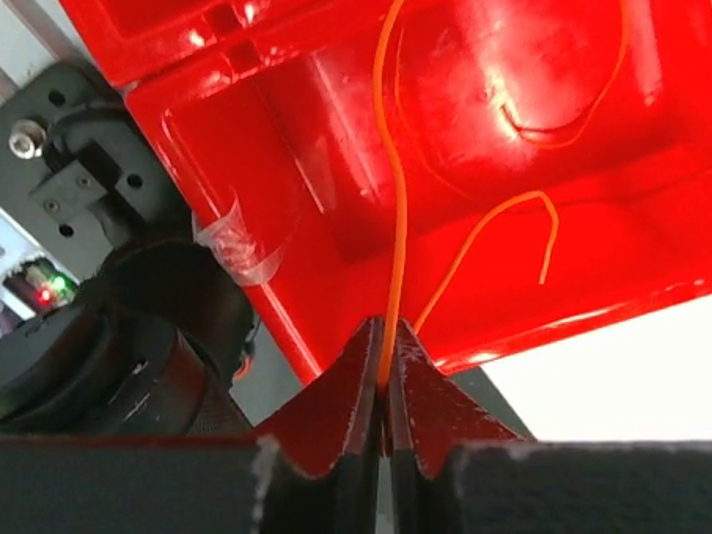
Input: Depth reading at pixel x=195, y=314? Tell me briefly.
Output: Around 22.0 centimeters.
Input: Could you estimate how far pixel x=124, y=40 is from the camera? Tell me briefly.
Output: About 14.8 centimeters from the camera.
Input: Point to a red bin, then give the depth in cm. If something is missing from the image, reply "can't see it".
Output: x=513, y=106, 22.5 centimeters
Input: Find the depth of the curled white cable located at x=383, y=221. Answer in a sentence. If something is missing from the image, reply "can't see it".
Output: can't see it
